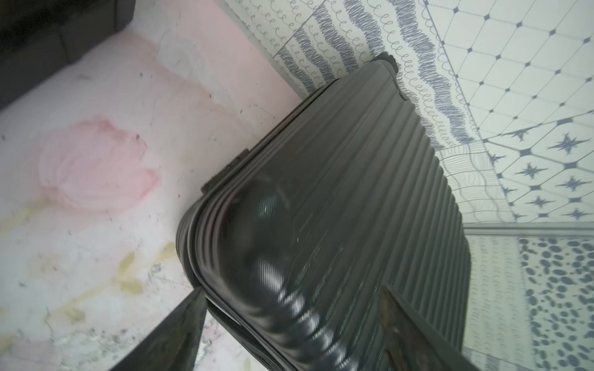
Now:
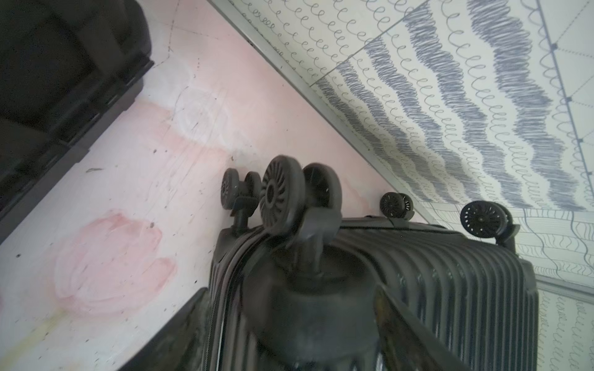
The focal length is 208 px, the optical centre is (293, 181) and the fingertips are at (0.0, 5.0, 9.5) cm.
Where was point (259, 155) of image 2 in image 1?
[233, 98]
